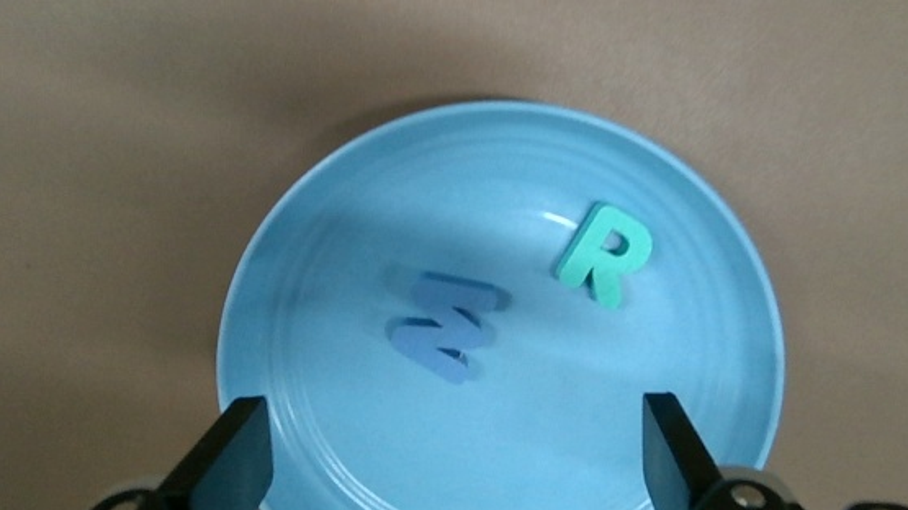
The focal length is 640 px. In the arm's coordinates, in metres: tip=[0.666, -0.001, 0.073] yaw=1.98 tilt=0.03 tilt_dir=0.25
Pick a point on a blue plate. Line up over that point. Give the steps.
Blue plate: pixel (504, 456)
Spot straight below the gripper: (468, 310)
Gap right in the image ≈ 0.012 m
Gap up in the image ≈ -0.062 m
Image right, in the arm's axes = (cos(yaw), sin(yaw)) = (cos(1.98), sin(1.98)) = (-0.398, 0.917)
Image up, in the arm's axes = (-sin(yaw), cos(yaw)) = (-0.917, -0.398)
Move = gap right × image right + gap up × image up = 0.012 × (-0.398, 0.917) + (-0.062) × (-0.917, -0.398) = (0.052, 0.036) m
Goal = tip + move = (0.666, -0.001) + (0.052, 0.036) = (0.718, 0.035) m
Length of the move = √(0.052² + 0.036²) = 0.063 m
Lined up already (within 0.02 m)? 0.063 ≥ 0.02, so no
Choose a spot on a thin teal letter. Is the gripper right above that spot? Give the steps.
Thin teal letter: pixel (584, 259)
Spot straight below the gripper: (468, 310)
Gap right in the image ≈ 0.041 m
Gap up in the image ≈ 0.019 m
Image right, in the arm's axes = (cos(yaw), sin(yaw)) = (cos(1.98), sin(1.98)) = (-0.398, 0.917)
Image up, in the arm's axes = (-sin(yaw), cos(yaw)) = (-0.917, -0.398)
Move = gap right × image right + gap up × image up = 0.041 × (-0.398, 0.917) + 0.019 × (-0.917, -0.398) = (-0.034, 0.030) m
Goal = tip + move = (0.666, -0.001) + (-0.034, 0.030) = (0.632, 0.029) m
Length of the move = √((-0.034)² + 0.030²) = 0.045 m
Lined up (within 0.02 m)? 0.045 ≥ 0.02, so no
